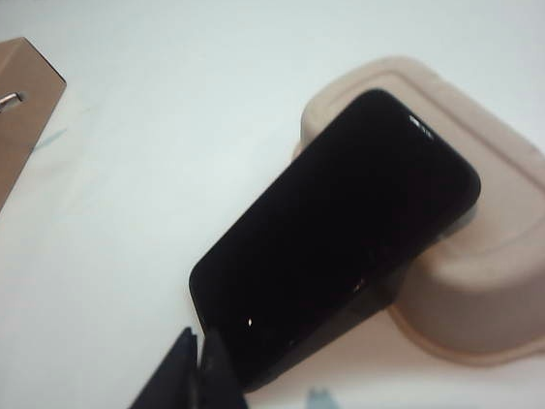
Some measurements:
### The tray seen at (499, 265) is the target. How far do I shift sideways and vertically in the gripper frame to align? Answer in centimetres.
Right by 11.2cm, down by 4.4cm.

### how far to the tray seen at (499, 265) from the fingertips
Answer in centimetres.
14.1cm.

